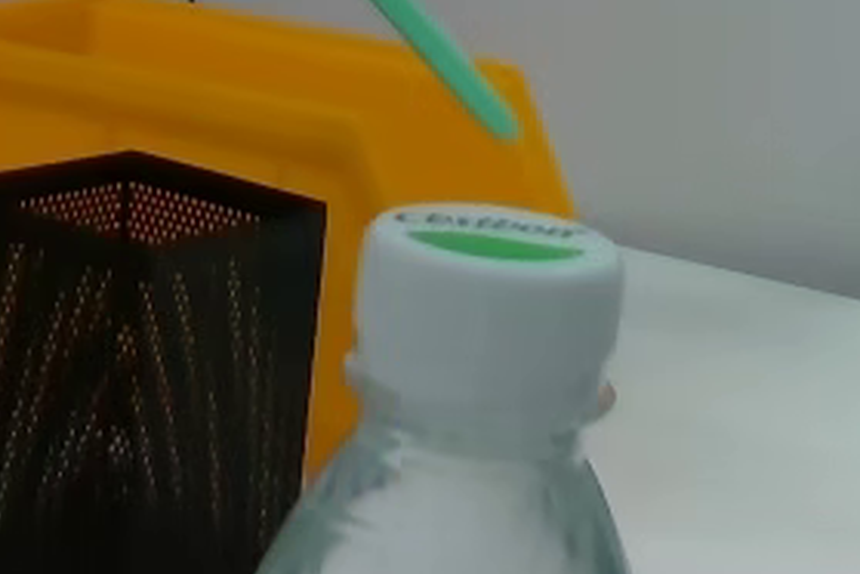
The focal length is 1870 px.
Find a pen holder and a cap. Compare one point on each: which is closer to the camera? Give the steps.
Pen holder: pixel (121, 347), depth ≈ 45.0 cm
Cap: pixel (485, 300), depth ≈ 20.8 cm
Depths: 20.8 < 45.0
Closer to the camera: cap
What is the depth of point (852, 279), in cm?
94.0
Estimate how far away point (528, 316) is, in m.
0.209
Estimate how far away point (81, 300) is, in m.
0.454
